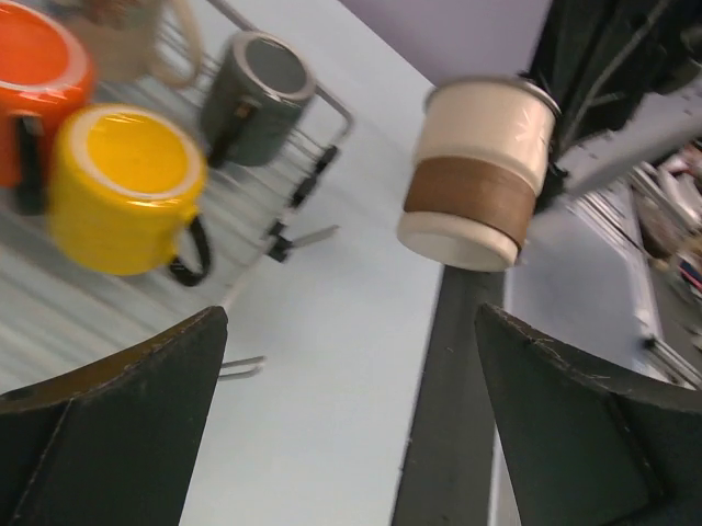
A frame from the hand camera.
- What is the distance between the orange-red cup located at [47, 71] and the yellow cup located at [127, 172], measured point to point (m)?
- 0.076 metres.
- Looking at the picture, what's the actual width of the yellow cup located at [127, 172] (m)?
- 0.088 metres.
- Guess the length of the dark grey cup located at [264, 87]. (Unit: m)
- 0.116 metres.
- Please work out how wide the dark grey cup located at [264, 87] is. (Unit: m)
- 0.079 metres.
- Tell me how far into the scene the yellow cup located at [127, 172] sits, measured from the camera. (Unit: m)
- 0.252 metres.
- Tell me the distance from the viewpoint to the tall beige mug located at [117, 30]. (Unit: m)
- 0.328 metres.
